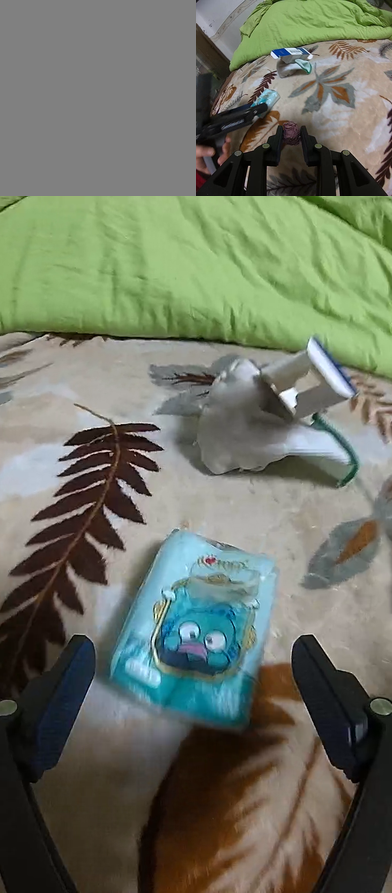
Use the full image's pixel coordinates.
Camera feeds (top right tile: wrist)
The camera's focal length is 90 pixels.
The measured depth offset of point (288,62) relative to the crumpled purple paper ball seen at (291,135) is 5.1 inches.
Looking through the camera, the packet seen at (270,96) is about 9.0 inches away.
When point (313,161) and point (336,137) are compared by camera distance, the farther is point (336,137).
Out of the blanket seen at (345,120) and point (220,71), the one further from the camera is point (220,71).
